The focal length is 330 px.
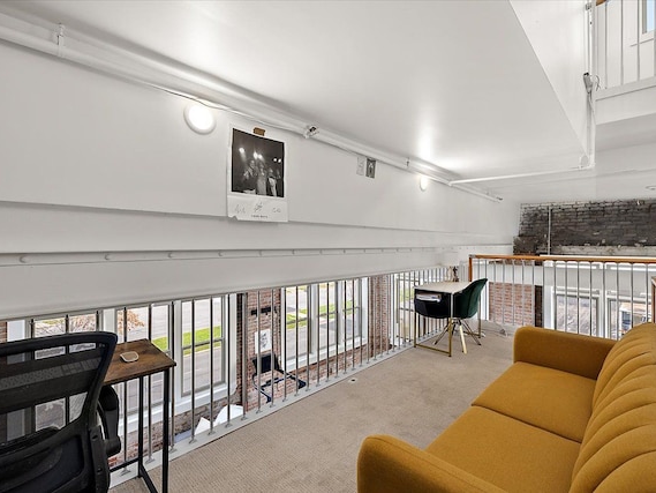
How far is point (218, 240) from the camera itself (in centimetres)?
232

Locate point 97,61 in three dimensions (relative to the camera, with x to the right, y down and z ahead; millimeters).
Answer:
(-1170, -939, 1699)

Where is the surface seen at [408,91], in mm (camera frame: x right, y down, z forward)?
(547, -1042, 2185)

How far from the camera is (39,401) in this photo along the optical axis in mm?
1184

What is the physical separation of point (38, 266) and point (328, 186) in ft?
6.81

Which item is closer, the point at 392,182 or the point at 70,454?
the point at 70,454

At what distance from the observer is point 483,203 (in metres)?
5.99

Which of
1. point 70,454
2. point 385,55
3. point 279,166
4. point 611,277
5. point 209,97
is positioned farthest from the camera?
point 611,277

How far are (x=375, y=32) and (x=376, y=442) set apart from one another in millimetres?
1784

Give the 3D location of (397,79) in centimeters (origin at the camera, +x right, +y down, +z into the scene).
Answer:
(43, -104, 202)

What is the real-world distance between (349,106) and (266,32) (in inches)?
38.1

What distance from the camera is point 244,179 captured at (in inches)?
94.2

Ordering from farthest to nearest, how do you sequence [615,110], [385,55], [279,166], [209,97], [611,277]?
[611,277] > [615,110] > [279,166] > [209,97] > [385,55]

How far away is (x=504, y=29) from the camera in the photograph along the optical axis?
154cm

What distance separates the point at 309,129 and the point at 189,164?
1031 mm

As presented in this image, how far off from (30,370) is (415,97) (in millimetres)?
2462

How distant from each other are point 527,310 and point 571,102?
557 cm

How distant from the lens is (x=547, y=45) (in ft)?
6.30

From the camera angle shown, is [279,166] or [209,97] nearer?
[209,97]

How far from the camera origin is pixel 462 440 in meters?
1.51

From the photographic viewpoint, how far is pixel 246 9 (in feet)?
4.81

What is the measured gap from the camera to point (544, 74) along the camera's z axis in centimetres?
193
